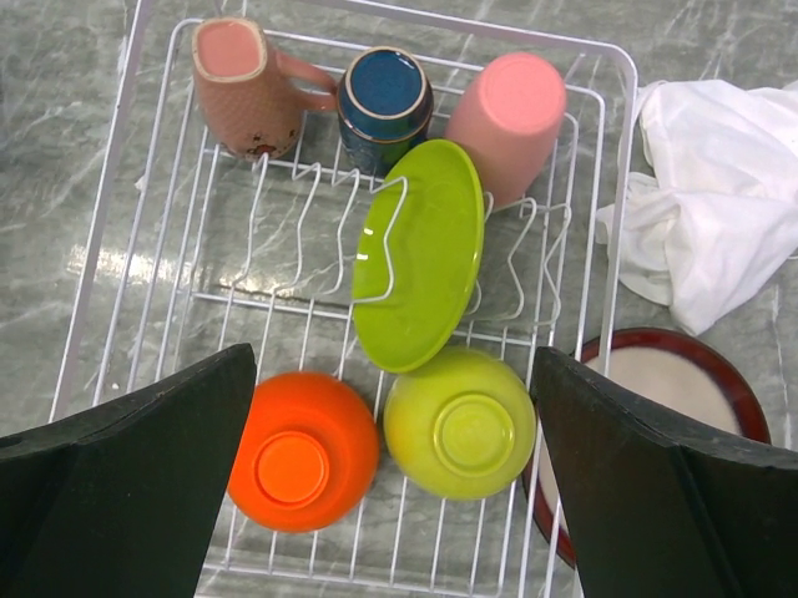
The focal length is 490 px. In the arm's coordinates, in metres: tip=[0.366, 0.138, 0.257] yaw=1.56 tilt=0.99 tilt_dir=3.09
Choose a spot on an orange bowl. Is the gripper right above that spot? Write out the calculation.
Orange bowl: at (308, 449)
Where the gripper would land: (387, 355)
Gap right in the image ≈ -0.049 m
Gap up in the image ≈ -0.059 m
Image right, in the arm's axes = (cos(yaw), sin(yaw)) = (cos(1.56), sin(1.56)) = (0.011, 1.000)
Image up, in the arm's axes = (-sin(yaw), cos(yaw)) = (-1.000, 0.011)
Move = gap right × image right + gap up × image up = -0.049 × (0.011, 1.000) + (-0.059) × (-1.000, 0.011) = (0.058, -0.050) m
New position = tip + move = (0.366, 0.138) + (0.058, -0.050) = (0.424, 0.088) m
Distance to move = √(0.058² + (-0.050)²) = 0.077 m
Lined up (within 0.02 m)? 0.077 ≥ 0.02, so no
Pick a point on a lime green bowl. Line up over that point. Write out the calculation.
Lime green bowl: at (458, 417)
Where the gripper would land: (387, 355)
Gap right in the image ≈ 0.044 m
Gap up in the image ≈ -0.040 m
Image right, in the arm's axes = (cos(yaw), sin(yaw)) = (cos(1.56), sin(1.56)) = (0.011, 1.000)
Image up, in the arm's axes = (-sin(yaw), cos(yaw)) = (-1.000, 0.011)
Move = gap right × image right + gap up × image up = 0.044 × (0.011, 1.000) + (-0.040) × (-1.000, 0.011) = (0.040, 0.044) m
New position = tip + move = (0.366, 0.138) + (0.040, 0.044) = (0.406, 0.182) m
Distance to move = √(0.040² + 0.044²) = 0.059 m
Lined up to begin with (within 0.02 m)? 0.059 ≥ 0.02, so no
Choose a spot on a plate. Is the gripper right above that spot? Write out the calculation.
Plate: at (405, 327)
Where the gripper would land: (387, 355)
Gap right in the image ≈ 0.011 m
Gap up in the image ≈ 0.018 m
Image right, in the arm's axes = (cos(yaw), sin(yaw)) = (cos(1.56), sin(1.56)) = (0.011, 1.000)
Image up, in the arm's axes = (-sin(yaw), cos(yaw)) = (-1.000, 0.011)
Move = gap right × image right + gap up × image up = 0.011 × (0.011, 1.000) + 0.018 × (-1.000, 0.011) = (-0.018, 0.011) m
New position = tip + move = (0.366, 0.138) + (-0.018, 0.011) = (0.348, 0.149) m
Distance to move = √((-0.018)² + 0.011²) = 0.021 m
Lined up (within 0.02 m)? 0.021 ≥ 0.02, so no
